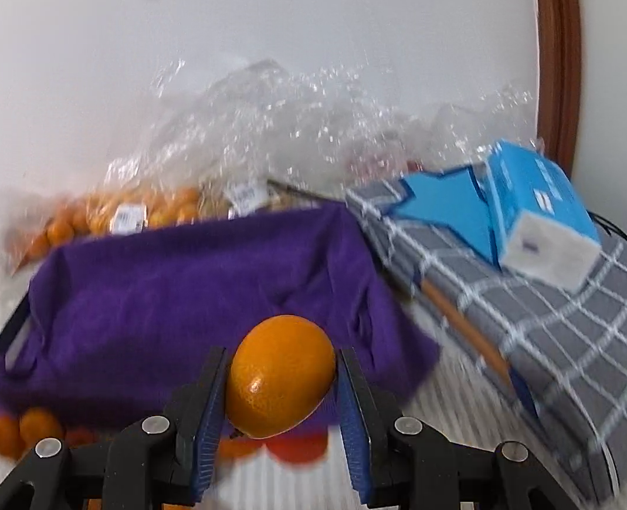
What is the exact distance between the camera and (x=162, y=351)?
0.254 meters

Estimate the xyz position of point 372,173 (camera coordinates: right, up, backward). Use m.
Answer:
(0.069, 0.095, -0.411)

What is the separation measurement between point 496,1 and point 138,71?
537 mm

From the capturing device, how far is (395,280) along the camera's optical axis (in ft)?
0.992

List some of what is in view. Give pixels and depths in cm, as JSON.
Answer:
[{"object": "blue tissue box", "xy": [539, 212], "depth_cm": 23.5}, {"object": "grey checked cloth", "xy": [569, 335], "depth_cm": 20.6}]

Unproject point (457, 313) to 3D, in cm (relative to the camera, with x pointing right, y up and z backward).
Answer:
(9.9, -3.9, -23.1)

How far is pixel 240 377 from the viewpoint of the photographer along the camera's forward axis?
0.099m

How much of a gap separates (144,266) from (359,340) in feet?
0.783

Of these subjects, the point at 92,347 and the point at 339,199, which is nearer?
the point at 92,347

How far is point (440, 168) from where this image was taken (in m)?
0.435

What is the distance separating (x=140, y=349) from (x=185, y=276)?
94mm

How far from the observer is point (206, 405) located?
3.19 inches

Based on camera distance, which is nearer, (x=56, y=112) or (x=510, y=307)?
(x=510, y=307)

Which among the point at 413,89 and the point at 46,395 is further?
the point at 413,89

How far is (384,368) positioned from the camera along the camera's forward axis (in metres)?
0.195

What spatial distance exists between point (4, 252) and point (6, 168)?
0.235 metres

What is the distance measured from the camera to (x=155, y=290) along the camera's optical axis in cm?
31.9

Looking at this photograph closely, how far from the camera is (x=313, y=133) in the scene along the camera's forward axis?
0.445m
